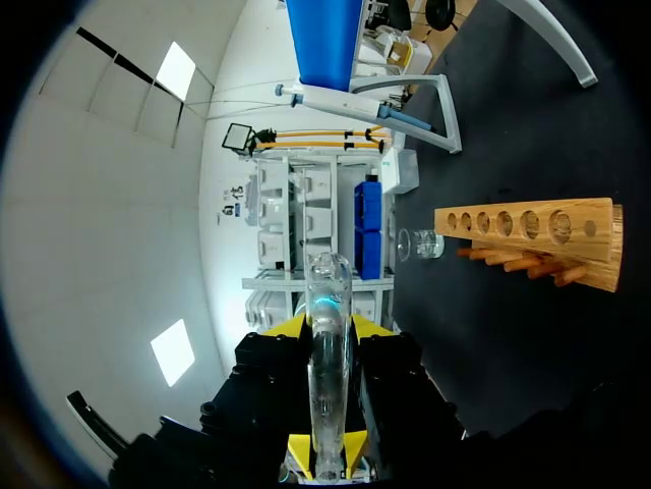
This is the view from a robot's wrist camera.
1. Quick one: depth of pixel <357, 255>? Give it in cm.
It's roughly 227 cm from the lens.
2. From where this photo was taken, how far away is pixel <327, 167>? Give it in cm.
That's 215 cm.
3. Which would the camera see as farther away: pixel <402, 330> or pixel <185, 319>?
That would be pixel <185, 319>.
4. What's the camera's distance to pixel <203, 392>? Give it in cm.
It's about 196 cm away.
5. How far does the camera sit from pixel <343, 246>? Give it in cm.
The camera is 241 cm from pixel <343, 246>.
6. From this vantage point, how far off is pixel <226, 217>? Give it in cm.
That's 237 cm.
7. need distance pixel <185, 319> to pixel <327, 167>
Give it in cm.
Approximately 238 cm.
